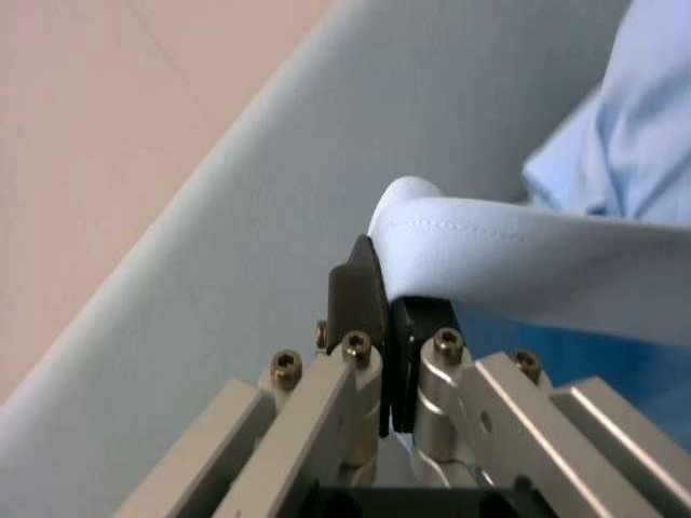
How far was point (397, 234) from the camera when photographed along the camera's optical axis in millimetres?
125

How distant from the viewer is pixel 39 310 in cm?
54.1

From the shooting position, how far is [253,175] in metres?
0.49

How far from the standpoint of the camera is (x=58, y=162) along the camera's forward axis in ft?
1.72

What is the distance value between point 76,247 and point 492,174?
26.75 inches

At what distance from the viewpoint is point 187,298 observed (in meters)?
0.49

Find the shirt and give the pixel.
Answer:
(540, 255)

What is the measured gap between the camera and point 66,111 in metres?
0.51

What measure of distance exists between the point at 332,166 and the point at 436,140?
0.17 meters

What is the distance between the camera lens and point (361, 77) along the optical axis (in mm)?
507

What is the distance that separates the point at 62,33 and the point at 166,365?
1.264 ft

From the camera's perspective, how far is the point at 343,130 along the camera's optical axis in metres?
0.51

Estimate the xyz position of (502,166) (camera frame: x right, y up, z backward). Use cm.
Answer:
(27.0, 11.9, -58.8)

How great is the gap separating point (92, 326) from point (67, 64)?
290 millimetres

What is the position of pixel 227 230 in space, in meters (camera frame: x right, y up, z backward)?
(-0.162, 0.032, -0.491)
